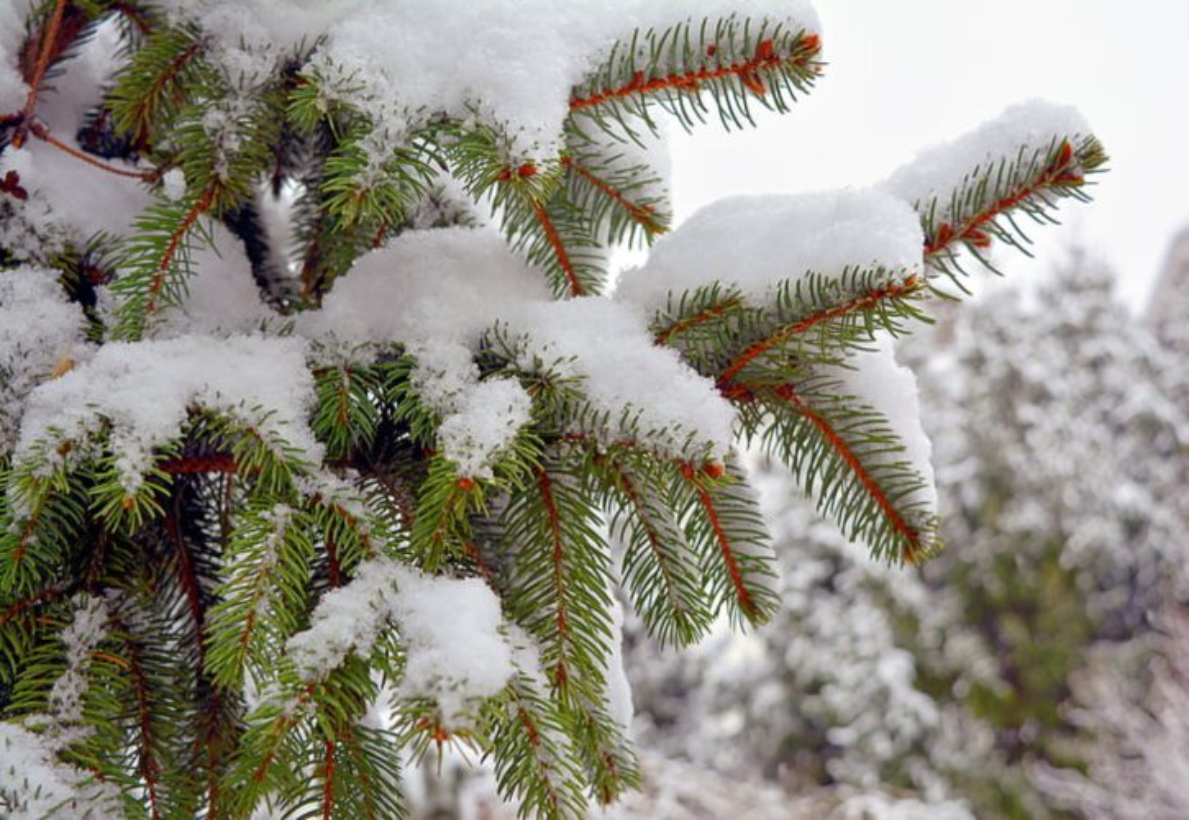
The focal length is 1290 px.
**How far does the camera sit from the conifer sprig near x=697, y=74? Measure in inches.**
It's 22.1in away.

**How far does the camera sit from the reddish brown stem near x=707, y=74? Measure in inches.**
It's 22.0in away.

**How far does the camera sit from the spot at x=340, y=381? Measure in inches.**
It's 21.5in away.

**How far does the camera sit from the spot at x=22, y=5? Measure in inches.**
It's 25.5in away.

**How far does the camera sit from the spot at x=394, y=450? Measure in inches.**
It's 22.6in away.

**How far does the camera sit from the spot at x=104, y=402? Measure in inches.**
It's 20.0in away.

